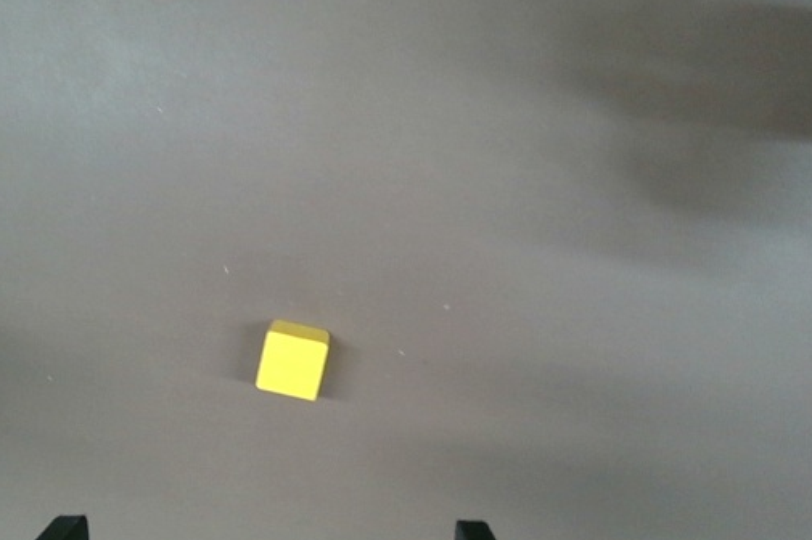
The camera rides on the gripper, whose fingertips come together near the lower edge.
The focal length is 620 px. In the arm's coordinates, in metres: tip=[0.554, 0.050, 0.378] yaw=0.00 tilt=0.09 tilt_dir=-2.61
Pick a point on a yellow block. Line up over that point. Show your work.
Yellow block: pixel (295, 351)
Going straight down, the gripper lands at: (335, 308)
Gap right in the image ≈ -0.031 m
Gap up in the image ≈ -0.028 m
Image right, in the arm's axes = (cos(yaw), sin(yaw)) = (cos(0.00), sin(0.00)) = (1.000, 0.000)
Image up, in the arm's axes = (-sin(yaw), cos(yaw)) = (0.000, 1.000)
Move = gap right × image right + gap up × image up = -0.031 × (1.000, 0.000) + (-0.028) × (0.000, 1.000) = (-0.031, -0.028) m
New position = tip + move = (0.554, 0.050) + (-0.031, -0.028) = (0.523, 0.022) m
Length of the move = √((-0.031)² + (-0.028)²) = 0.042 m
Already lined up (within 0.02 m)? 0.042 ≥ 0.02, so no
